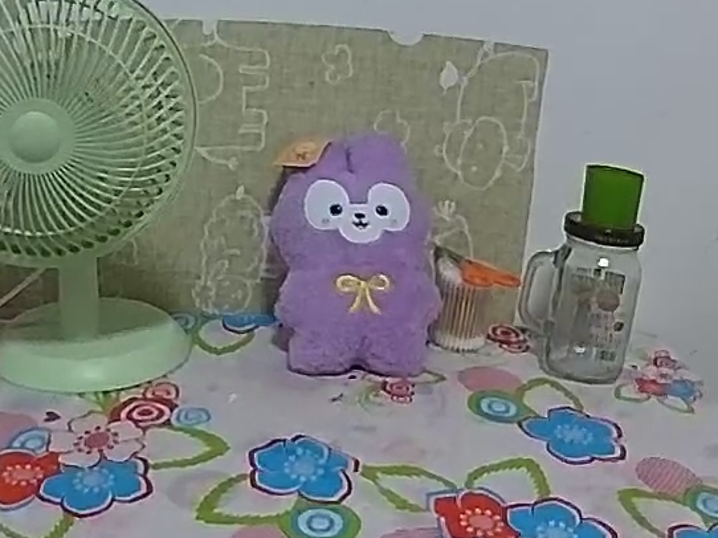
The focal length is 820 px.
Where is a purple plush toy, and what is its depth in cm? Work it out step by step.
Position in the image: (354, 272)
Endpoints: (284, 262), (431, 252)
Apparent span = sqrt((431 - 284)^2 + (262 - 252)^2) = 147 px
True span: about 12.6 cm
Depth = focal length * true span / apparent span = 820 * 12.6 / 147 = 70.3 cm
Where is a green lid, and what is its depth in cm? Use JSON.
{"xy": [611, 198], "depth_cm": 62.8}
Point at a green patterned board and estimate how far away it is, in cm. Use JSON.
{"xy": [477, 113], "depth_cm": 72.4}
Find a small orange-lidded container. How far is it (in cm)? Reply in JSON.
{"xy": [464, 305], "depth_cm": 71.6}
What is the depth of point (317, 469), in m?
0.539
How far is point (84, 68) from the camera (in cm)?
48.9
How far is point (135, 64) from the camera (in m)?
0.499
